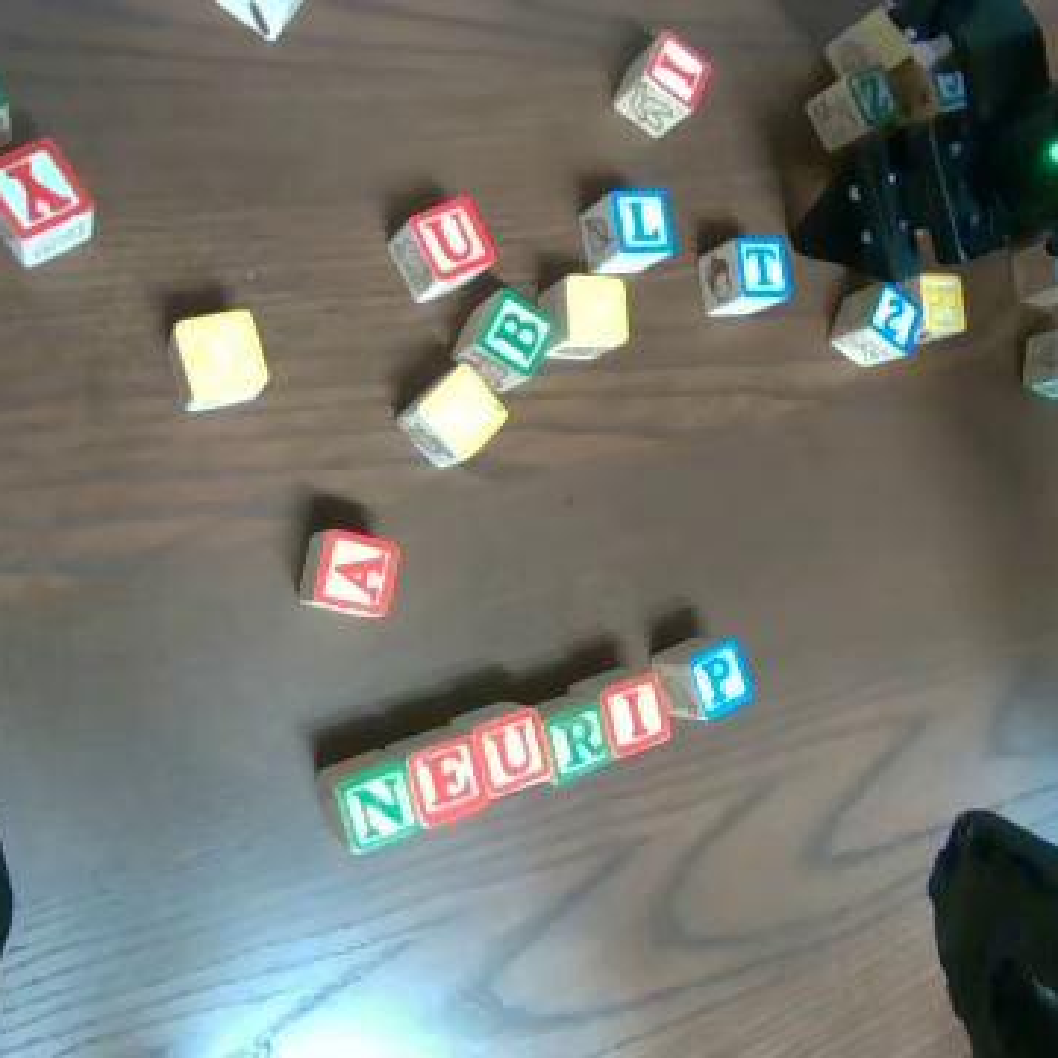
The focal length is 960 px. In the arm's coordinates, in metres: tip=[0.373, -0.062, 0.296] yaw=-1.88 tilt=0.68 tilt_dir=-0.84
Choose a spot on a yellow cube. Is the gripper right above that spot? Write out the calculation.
Yellow cube: pixel (216, 357)
Going straight down, the gripper lands at: (160, 698)
Offset right in the picture: about 0.011 m
Offset up in the picture: about 0.130 m
Picture right, in the arm's axes = (cos(yaw), sin(yaw)) = (cos(-1.88), sin(-1.88)) = (-0.304, -0.953)
Picture up, in the arm's axes = (-sin(yaw), cos(yaw)) = (0.953, -0.304)
Move = offset right * picture right + offset up * picture up = 0.011 * (-0.304, -0.953) + 0.130 * (0.953, -0.304) = (0.121, -0.050) m
New position = tip + move = (0.373, -0.062) + (0.121, -0.050) = (0.494, -0.112) m
Distance to move = sqrt(0.121^2 + (-0.050)^2) = 0.131 m
Lined up (within 0.02 m)? 0.131 >= 0.02, so no
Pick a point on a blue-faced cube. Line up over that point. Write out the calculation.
Blue-faced cube: pixel (627, 230)
Going straight down, the gripper lands at: (160, 698)
Offset right in the picture: about 0.190 m
Offset up in the picture: about 0.211 m
Picture right, in the arm's axes = (cos(yaw), sin(yaw)) = (cos(-1.88), sin(-1.88)) = (-0.304, -0.953)
Picture up, in the arm's axes = (-sin(yaw), cos(yaw)) = (0.953, -0.304)
Move = offset right * picture right + offset up * picture up = 0.190 * (-0.304, -0.953) + 0.211 * (0.953, -0.304) = (0.143, -0.245) m
New position = tip + move = (0.373, -0.062) + (0.143, -0.245) = (0.516, -0.307) m
Distance to move = sqrt(0.143^2 + (-0.245)^2) = 0.284 m
Lined up before moving (within 0.02 m)? 0.284 >= 0.02, so no
